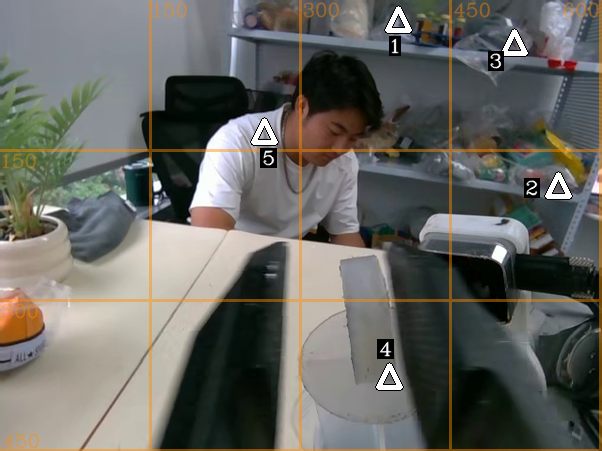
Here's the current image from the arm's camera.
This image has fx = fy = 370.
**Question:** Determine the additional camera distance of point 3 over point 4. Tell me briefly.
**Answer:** I'd say 116.9 cm.

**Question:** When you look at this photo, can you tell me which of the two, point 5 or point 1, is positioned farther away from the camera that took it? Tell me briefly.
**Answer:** It would be point 1.

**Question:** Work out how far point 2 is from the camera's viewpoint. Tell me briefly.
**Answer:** The camera is 140.6 cm from point 2.

